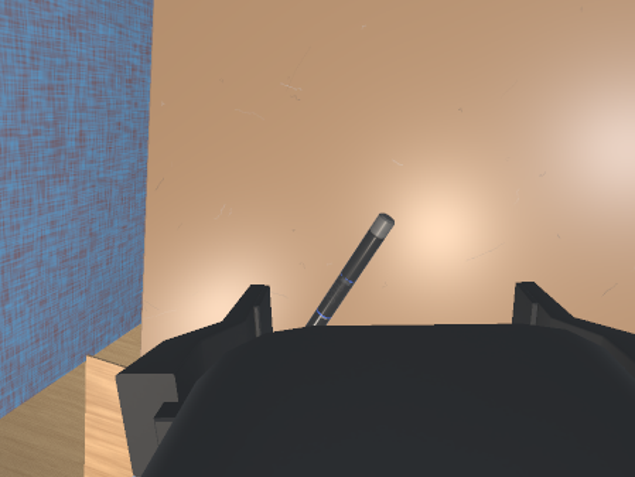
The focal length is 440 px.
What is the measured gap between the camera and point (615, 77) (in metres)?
0.163

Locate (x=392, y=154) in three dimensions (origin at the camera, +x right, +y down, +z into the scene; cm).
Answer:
(3.6, -3.9, 20.0)

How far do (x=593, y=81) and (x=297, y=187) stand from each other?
13.9cm

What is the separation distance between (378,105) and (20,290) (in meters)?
0.595

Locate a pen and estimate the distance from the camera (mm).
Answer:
(352, 269), 213 mm

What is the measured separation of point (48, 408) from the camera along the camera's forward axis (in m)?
1.643

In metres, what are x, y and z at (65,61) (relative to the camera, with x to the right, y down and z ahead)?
(-0.311, -0.224, 0.585)

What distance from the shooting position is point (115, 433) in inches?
11.96

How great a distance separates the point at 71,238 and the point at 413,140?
0.615m

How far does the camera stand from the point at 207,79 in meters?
0.218

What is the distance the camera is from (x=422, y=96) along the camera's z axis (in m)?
0.189

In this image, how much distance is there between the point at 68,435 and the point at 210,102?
70.59 inches

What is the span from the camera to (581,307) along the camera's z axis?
19.2 cm

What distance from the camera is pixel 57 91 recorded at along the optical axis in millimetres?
585

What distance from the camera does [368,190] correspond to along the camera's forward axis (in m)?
0.208
